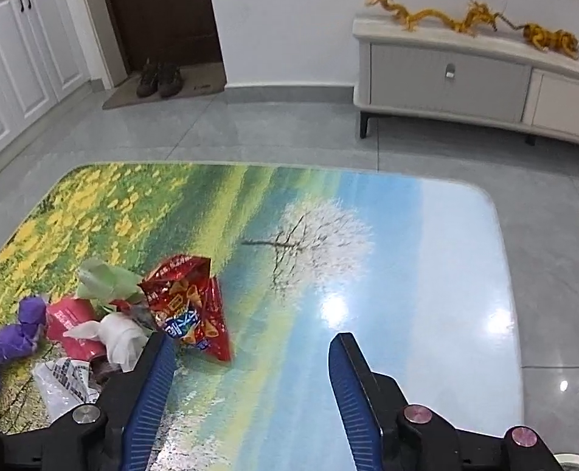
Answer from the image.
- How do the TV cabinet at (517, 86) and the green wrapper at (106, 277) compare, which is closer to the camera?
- The green wrapper.
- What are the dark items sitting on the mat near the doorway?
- A pair of shoes
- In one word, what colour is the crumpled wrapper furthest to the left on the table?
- Purple
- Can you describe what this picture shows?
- Crumpled wrappers lie on a glossy, colourful table in a tiled room, with a gripper's dark fingers in the foreground.
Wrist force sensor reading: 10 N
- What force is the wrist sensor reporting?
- 10 N
